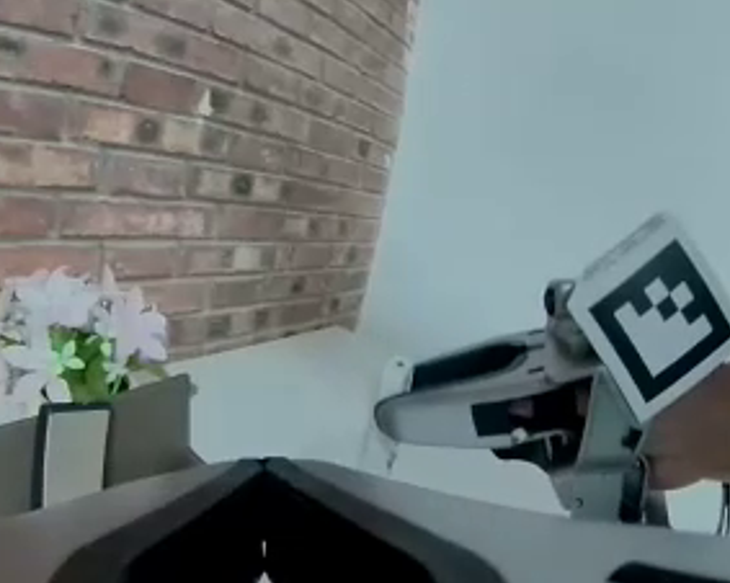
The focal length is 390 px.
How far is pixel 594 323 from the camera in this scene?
172mm

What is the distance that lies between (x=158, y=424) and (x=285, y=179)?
1.637 ft

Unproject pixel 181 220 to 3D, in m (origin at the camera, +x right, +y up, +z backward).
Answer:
(-0.253, 0.101, -0.498)

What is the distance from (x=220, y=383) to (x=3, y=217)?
0.376m

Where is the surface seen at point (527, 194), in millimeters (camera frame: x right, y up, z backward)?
(334, 191, -788)

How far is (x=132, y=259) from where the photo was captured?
45.1 centimetres

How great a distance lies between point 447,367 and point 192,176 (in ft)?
1.386

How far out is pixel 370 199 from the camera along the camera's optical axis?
88.6 cm

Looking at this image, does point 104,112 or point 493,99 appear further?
point 493,99

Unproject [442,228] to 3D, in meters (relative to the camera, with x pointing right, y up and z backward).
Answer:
(0.175, 0.140, -0.887)

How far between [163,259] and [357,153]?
0.471m

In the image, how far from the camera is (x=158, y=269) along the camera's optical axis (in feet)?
1.605

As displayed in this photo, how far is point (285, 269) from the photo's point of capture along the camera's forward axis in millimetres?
718

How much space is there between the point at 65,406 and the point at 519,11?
99.8 centimetres

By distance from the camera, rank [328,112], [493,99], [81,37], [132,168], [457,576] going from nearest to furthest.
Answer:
1. [457,576]
2. [81,37]
3. [132,168]
4. [328,112]
5. [493,99]

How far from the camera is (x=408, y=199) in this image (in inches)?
36.04

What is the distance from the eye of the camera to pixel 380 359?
0.816 m

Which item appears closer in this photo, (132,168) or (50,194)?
(50,194)

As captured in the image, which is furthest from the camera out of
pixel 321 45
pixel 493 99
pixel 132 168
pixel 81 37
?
pixel 493 99

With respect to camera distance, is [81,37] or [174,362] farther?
[174,362]

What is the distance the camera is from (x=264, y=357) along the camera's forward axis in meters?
0.675

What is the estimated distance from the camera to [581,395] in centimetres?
19.1

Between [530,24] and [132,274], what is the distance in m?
0.897
